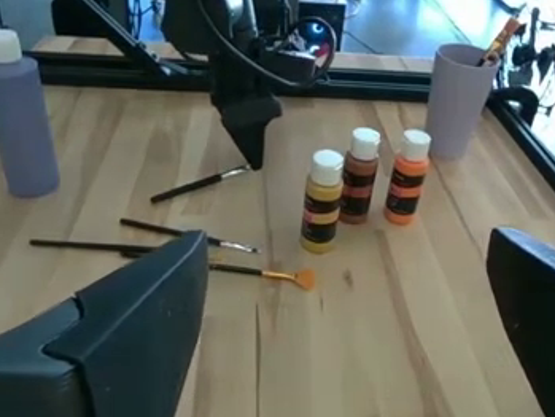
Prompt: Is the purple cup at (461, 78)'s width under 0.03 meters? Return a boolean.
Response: false

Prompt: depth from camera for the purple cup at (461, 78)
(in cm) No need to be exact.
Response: From where the picture was taken, the purple cup at (461, 78) is about 61 centimeters away.

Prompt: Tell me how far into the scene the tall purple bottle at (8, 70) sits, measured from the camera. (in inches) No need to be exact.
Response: The distance from the camera to the tall purple bottle at (8, 70) is 18 inches.

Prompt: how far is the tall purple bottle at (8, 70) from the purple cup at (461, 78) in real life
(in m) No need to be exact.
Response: As the crow flies, the purple cup at (461, 78) to the tall purple bottle at (8, 70) is 0.47 meters.

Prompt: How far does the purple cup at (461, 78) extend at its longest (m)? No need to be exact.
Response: The overall length of the purple cup at (461, 78) works out to 0.14 meters.

